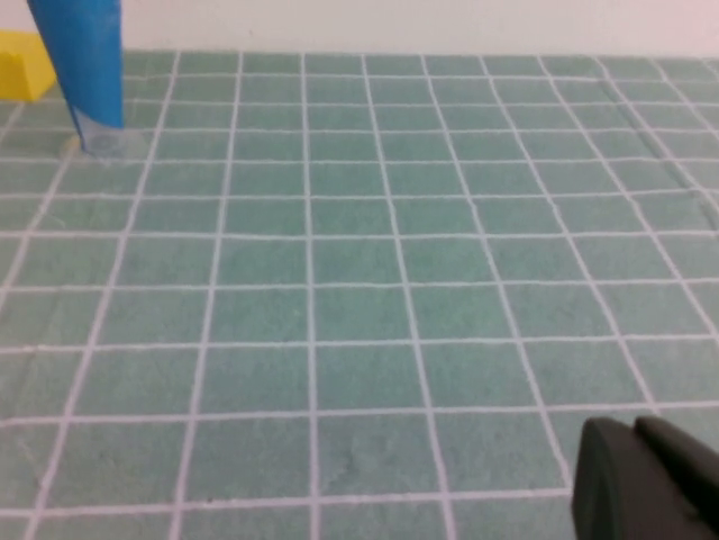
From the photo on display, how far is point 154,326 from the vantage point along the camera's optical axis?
321mm

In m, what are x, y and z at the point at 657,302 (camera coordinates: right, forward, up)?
(0.162, 0.361, -0.012)

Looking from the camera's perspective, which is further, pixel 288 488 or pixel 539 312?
pixel 539 312

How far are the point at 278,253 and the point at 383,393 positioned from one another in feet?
0.36

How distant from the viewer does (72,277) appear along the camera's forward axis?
1.131ft

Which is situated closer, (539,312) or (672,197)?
(539,312)

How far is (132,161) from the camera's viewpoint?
1.421 ft

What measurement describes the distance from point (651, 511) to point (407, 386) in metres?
0.22

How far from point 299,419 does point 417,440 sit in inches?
1.97

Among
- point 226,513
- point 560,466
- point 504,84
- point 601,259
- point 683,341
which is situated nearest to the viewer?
point 226,513

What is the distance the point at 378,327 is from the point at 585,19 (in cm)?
40.9

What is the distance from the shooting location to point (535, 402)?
0.992 feet

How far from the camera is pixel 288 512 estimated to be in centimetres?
25.3

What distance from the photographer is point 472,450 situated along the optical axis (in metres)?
0.28

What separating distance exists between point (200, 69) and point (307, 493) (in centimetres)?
39.2

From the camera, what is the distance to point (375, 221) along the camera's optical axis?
0.40 metres

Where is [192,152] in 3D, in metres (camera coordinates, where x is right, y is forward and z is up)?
(-0.104, 0.447, 0.083)

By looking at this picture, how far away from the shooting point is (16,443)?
26.7cm

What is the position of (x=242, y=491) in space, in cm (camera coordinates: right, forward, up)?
(-4.1, 25.8, -8.0)

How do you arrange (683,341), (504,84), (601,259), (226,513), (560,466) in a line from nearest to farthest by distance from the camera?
(226,513)
(560,466)
(683,341)
(601,259)
(504,84)

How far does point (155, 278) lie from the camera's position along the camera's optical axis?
0.35 metres

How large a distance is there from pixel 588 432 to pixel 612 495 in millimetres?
22

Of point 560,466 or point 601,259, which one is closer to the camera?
point 560,466
